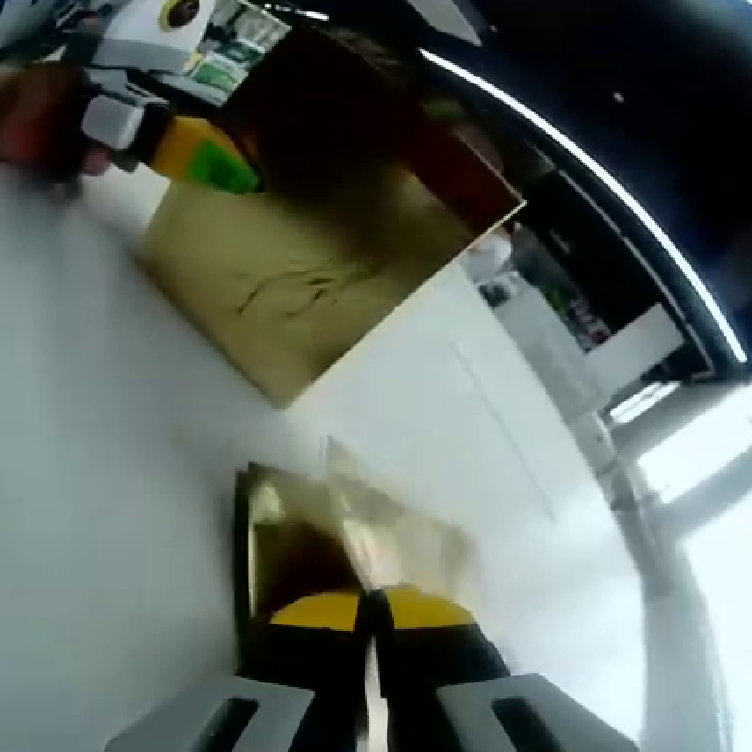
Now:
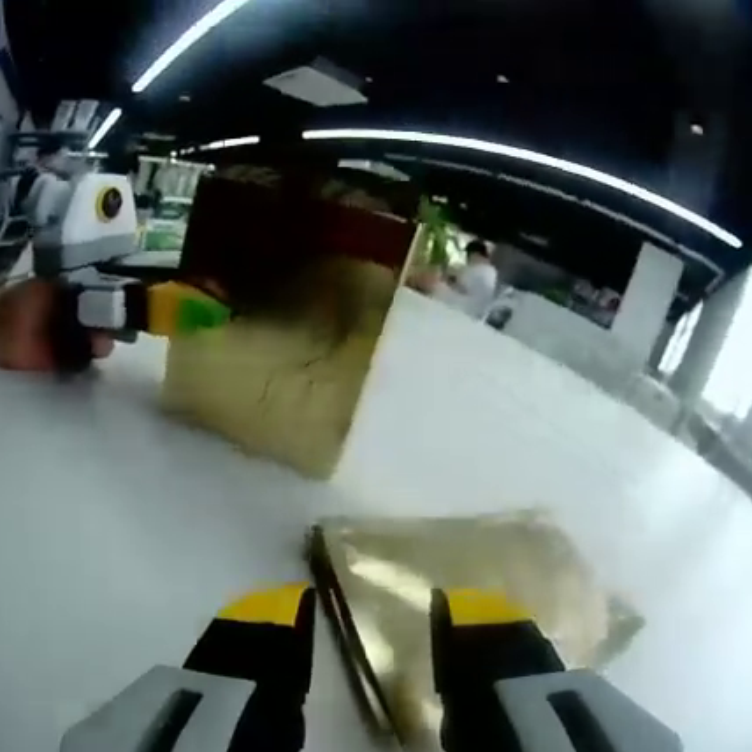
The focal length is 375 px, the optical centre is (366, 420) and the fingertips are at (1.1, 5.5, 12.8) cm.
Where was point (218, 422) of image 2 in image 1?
[192, 301]
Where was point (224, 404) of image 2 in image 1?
[205, 284]
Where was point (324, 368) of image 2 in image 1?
[334, 294]
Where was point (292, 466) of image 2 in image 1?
[252, 382]
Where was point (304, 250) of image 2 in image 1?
[378, 158]
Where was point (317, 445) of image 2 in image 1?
[287, 370]
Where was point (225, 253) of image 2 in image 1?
[281, 117]
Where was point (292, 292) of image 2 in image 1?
[340, 197]
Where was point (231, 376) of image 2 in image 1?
[226, 256]
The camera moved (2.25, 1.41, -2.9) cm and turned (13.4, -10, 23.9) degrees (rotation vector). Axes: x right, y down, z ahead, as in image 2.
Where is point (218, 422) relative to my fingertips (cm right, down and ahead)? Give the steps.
In image 1: (192, 301)
Lens distortion: too large to triangulate
Estimated depth ≈ 22.8 cm
Right of the camera ≈ -9.5 cm
Down from the camera ≈ 0.1 cm
Offset = (right, down, depth) - fingertips = (-9.5, 0.1, 22.8) - (1.1, 5.5, 12.8) = (-10.6, -5.4, 10.0) cm
Between the fingers? no
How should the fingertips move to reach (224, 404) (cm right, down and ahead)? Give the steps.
In image 1: (205, 284)
Lens distortion: too large to triangulate
Estimated depth ≈ 22.0 cm
Right of the camera ≈ -8.8 cm
Down from the camera ≈ -1.0 cm
Offset = (right, down, depth) - fingertips = (-8.8, -1.0, 22.0) - (1.1, 5.5, 12.8) = (-9.9, -6.5, 9.2) cm
Between the fingers? no
